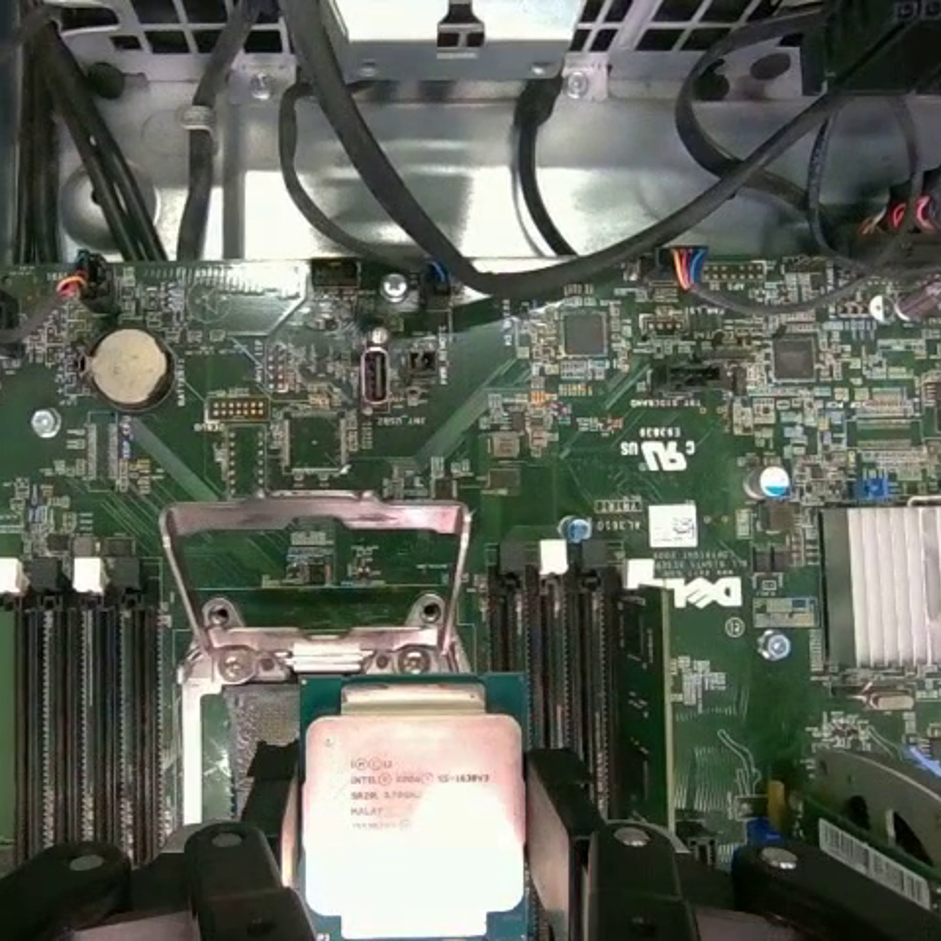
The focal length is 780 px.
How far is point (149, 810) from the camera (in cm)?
20.5
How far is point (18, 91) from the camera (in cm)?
23.1
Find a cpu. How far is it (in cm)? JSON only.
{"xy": [416, 804], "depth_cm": 14.5}
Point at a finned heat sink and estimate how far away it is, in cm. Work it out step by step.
Pixel: (912, 585)
Endpoints: (910, 506), (914, 664)
Span in the image = √((914 - 910)² + (664 - 506)²) = 158 px
True span ≈ 4.2 cm
Distance from the camera = focal length × true span / span in the image = 780 × 4.2 / 158 = 20.7 cm
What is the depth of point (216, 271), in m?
0.215
